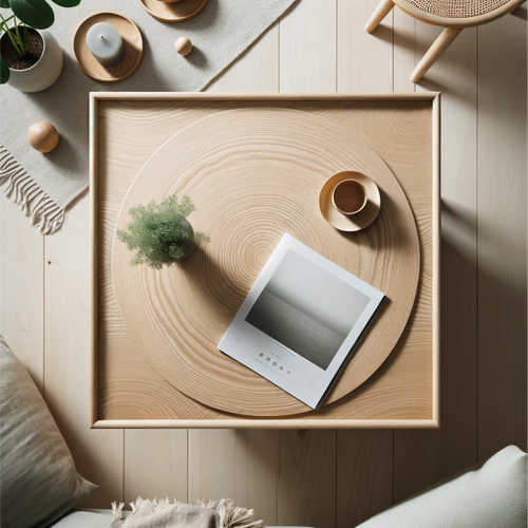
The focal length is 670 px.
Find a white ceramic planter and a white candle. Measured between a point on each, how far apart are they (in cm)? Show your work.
White ceramic planter: at (40, 68), depth ~ 149.8 cm
White candle: at (106, 43), depth ~ 150.1 cm
Difference in the image plane ~ 15.5 cm
Depth difference = 150.1 - 149.8 = 0.3 cm
Total distance = sqrt(difference in the image plane**2 + depth difference**2) = sqrt(15.5**2 + 0.3**2) = 15.5 cm
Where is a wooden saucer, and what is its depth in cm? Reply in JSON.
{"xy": [127, 40], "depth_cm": 156.2}
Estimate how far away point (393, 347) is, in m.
1.223
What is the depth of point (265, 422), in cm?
121.4
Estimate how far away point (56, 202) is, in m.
1.584
